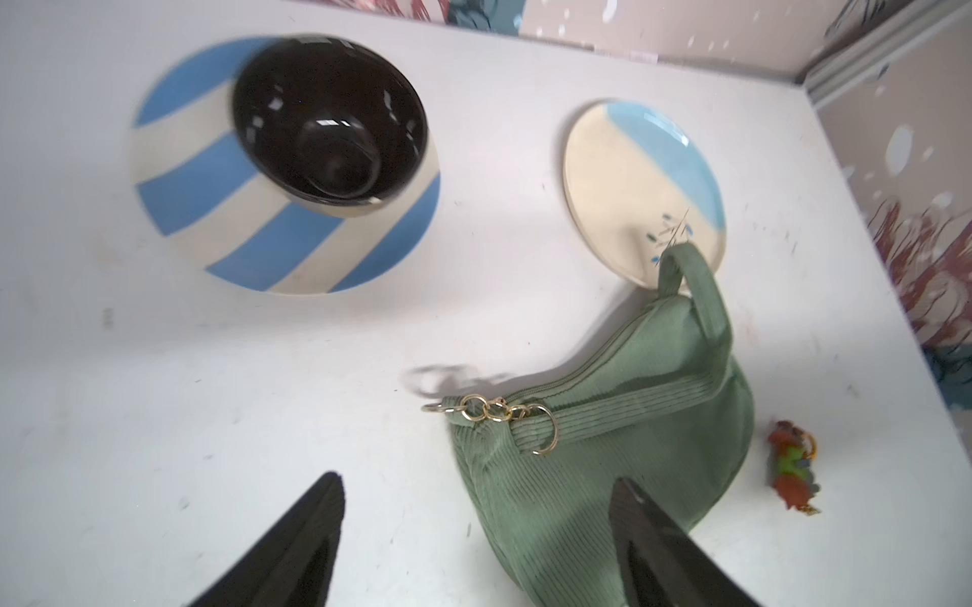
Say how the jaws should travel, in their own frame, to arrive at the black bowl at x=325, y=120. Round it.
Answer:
11 centimeters left, 8 centimeters up, 20 centimeters forward
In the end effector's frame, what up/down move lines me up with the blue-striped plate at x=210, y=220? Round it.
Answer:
3 centimeters up
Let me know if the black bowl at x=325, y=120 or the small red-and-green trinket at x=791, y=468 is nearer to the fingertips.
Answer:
The black bowl
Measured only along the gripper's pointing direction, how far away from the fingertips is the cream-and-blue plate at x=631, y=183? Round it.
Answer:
31 centimeters
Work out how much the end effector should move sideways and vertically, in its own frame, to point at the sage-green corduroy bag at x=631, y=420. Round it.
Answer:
12 centimeters right, 12 centimeters down
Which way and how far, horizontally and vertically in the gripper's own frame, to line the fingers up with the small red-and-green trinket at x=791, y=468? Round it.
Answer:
29 centimeters right, 19 centimeters down
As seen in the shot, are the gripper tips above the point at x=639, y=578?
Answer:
Yes
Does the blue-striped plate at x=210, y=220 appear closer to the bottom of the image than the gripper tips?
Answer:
No
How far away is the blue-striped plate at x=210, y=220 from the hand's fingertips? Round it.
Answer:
24 centimeters
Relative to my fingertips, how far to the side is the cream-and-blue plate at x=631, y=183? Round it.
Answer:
16 centimeters right
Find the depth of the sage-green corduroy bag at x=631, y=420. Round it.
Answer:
27 centimeters
